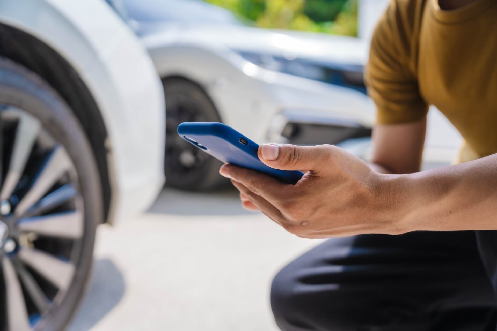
Does the spot at pixel (32,14) lie farther from the camera than the car headlight? Format: JSON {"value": false}
Along the viewing direction, how far away is the black tire near (181,151) in cm? Format: JSON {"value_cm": 373}
Please tell me the depth of the spot at pixel (318,192) as seen from the camera. (in cm) Format: JSON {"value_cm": 195}
How far does the spot at pixel (390,249) lie from the point of view of this shot in cm? Format: JSON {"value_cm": 221}
Tell me how far it is between the black tire near (181,151) and the car headlight near (310,69). (in cm) Format: JSON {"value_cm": 79}
